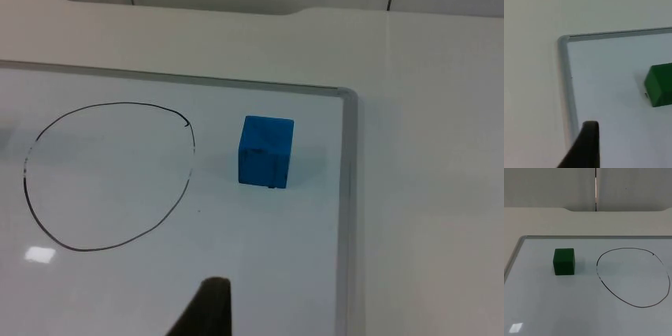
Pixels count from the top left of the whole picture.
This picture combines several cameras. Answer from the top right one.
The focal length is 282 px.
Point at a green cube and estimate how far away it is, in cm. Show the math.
Location: (667, 84)
Opposite edges: (663, 64), (670, 104)
Size in pixels = √((670 − 663)² + (104 − 64)²) = 41 px
True size ≈ 6.7 cm
Depth = focal length × true size ÷ size in pixels = 282 × 6.7 ÷ 41 = 46.1 cm
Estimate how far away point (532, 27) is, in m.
0.548
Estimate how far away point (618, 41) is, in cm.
54.4
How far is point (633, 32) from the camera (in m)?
0.562
